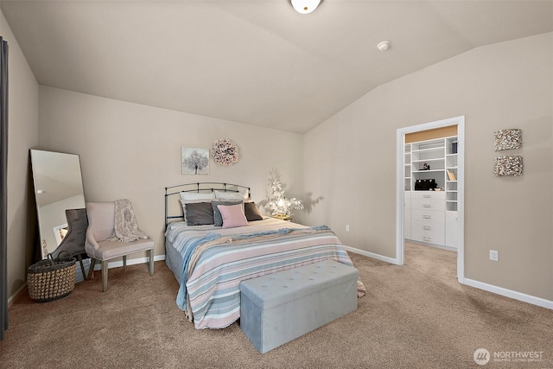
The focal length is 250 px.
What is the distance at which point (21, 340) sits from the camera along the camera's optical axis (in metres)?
1.90

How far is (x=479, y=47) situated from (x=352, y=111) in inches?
74.6

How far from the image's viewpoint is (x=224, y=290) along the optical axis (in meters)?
2.09

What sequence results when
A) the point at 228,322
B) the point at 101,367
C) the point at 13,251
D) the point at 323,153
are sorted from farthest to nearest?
1. the point at 323,153
2. the point at 13,251
3. the point at 228,322
4. the point at 101,367

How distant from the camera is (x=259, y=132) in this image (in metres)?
5.05

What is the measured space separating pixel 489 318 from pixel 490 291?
0.77m

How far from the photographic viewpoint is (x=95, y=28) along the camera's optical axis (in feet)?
7.85

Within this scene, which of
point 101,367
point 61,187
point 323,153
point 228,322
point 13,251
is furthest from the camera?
point 323,153

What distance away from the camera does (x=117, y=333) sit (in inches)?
79.7

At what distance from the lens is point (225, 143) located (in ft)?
14.7

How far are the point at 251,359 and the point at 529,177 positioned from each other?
328 cm

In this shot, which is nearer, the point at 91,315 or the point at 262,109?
the point at 91,315

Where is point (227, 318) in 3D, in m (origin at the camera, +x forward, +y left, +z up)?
(2.07, 0.41, -1.11)

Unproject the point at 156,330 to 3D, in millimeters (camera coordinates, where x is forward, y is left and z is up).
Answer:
(2072, 995, -1214)

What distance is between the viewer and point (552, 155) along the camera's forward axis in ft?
8.23

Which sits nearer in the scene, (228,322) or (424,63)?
(228,322)

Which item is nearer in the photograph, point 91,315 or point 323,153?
point 91,315

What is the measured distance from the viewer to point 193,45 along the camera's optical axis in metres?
2.73

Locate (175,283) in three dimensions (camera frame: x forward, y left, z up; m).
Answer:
(3.08, 1.24, -1.22)

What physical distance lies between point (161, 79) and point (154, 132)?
958mm

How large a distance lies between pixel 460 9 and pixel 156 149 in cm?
412

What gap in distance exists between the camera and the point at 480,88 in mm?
2969

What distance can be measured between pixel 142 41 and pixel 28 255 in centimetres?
276
